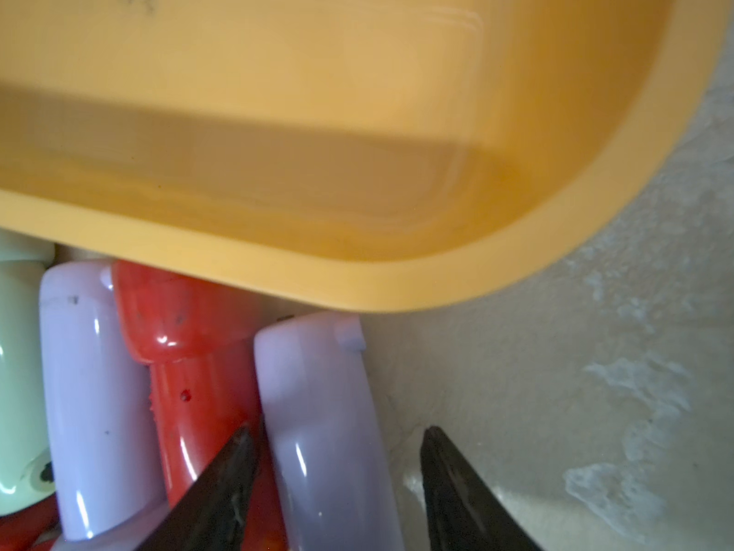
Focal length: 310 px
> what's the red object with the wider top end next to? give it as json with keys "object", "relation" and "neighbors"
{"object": "red object", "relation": "next to", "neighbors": ["lilac object on its left", "lilac object on its right"]}
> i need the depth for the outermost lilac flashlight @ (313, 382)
9.6 cm
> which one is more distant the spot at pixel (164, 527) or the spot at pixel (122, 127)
The spot at pixel (122, 127)
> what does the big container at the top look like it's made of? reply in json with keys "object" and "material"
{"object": "container", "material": "plastic"}
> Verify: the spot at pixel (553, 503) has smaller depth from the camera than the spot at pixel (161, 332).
Nope
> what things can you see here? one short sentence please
there's a yellow-orange plastic bin, some lilac, red and pale green rounded objects, a greyish surface and two dark gripper tips.
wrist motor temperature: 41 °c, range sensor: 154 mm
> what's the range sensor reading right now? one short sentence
the range sensor reads 154 mm.
